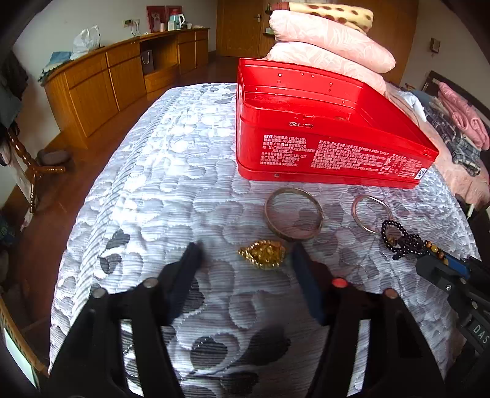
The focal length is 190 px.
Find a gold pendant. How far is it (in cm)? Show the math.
Pixel: (266, 254)
Edges: (240, 254), (284, 254)
Apparent size = 284 - 240 = 44 px
Physical size: about 3.0 cm
Depth = focal length * physical size / apparent size = 190 * 3.0 / 44 = 13.0 cm
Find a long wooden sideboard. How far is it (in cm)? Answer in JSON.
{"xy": [114, 76], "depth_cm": 95.2}
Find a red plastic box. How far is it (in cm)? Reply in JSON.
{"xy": [308, 125], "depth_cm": 12.1}
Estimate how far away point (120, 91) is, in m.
1.083
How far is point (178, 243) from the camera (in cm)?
12.5
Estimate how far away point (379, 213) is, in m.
0.154
